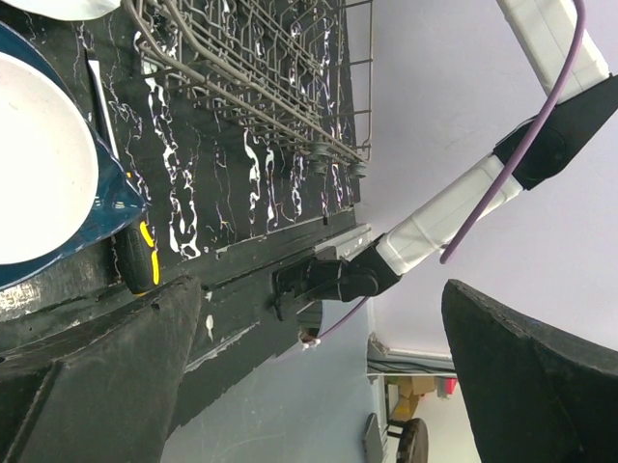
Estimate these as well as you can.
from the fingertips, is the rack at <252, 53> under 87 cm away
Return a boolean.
true
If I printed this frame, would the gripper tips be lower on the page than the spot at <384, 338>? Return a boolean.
false
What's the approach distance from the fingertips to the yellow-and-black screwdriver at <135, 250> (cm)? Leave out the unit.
12.3
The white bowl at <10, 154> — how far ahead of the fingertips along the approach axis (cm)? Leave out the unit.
9.5
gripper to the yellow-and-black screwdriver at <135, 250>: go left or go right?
left
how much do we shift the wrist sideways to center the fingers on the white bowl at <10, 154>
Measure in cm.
left 16.9
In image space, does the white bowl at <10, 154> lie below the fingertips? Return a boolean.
false
